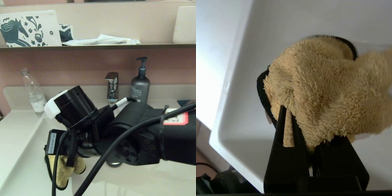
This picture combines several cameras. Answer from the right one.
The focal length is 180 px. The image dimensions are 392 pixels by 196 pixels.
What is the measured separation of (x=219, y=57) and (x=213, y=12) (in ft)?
0.32

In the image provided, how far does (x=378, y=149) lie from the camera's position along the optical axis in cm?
24.5

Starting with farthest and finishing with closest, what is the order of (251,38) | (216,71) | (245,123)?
(216,71)
(245,123)
(251,38)

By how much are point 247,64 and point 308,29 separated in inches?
4.06

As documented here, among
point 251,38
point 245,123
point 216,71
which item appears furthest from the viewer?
point 216,71

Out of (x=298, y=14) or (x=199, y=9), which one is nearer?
(x=298, y=14)

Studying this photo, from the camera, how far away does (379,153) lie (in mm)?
244

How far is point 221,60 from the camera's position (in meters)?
0.35

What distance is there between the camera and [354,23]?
248mm

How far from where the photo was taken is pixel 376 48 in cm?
24.4

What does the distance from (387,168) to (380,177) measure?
0.56 inches

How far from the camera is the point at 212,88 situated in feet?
1.19

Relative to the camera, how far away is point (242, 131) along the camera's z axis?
289 mm

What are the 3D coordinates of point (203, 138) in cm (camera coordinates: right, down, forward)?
(-91.4, 40.8, 175.1)

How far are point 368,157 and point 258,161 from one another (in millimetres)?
156

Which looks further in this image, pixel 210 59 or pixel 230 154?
pixel 210 59

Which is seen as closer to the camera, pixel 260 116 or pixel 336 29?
pixel 336 29

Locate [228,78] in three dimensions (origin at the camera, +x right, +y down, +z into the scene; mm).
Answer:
(-91, -27, 243)

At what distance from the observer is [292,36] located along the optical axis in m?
0.26

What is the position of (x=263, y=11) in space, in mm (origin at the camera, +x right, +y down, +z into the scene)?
(-40, -115, 231)

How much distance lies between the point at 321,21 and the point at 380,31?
3.24 inches

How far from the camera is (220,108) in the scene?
0.862 ft

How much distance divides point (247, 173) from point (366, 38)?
0.25m
